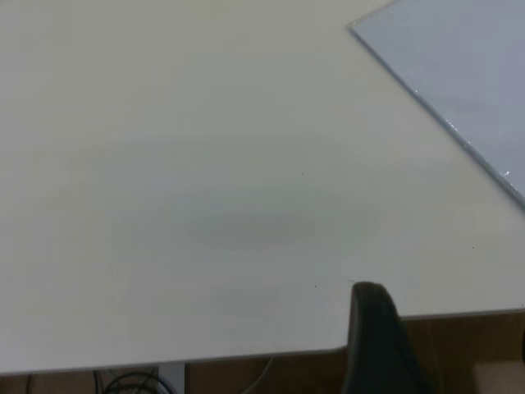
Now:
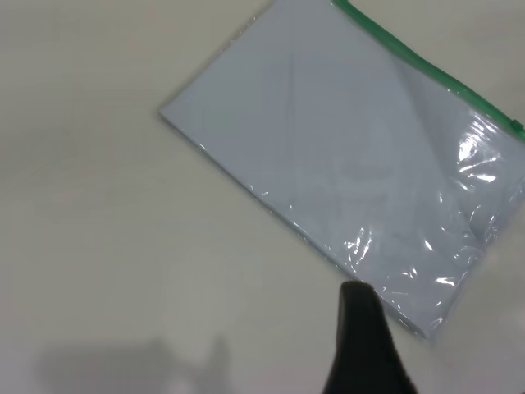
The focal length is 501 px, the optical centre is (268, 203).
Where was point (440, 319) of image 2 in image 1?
out of view
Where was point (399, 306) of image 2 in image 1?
[516, 185]
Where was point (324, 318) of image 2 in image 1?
[444, 181]
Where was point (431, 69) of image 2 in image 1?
out of view
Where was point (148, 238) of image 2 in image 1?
[316, 99]
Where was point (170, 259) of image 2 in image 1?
[329, 115]
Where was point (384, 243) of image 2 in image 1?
[512, 137]
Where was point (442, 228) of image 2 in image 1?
out of view
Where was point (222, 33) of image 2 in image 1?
out of view
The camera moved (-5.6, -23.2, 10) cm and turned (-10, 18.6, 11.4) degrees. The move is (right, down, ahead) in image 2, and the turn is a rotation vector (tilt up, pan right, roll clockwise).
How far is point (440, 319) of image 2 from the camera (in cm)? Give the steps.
Match in image 1: out of view, so can't triangulate
Estimated depth ~ 43.9 cm
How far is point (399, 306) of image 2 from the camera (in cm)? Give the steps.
Match in image 1: (516, 185)
Lens distortion: small
Corrected for the turn = (516, 185) rotated by (10, -18.6, -11.4) degrees = (325, 71)
Disparity in y = 71 - 306 = -235 px
Pixels from centre = 71 - 203 = -132 px
Depth = (focal length * move down - pixels from centre * move ahead) / disparity = (501 * (-23.2) - (-132) * 10) / (-235) = (-11623.2 - (-1320)) / (-235) = -10303.2 / (-235) = 43.8 cm
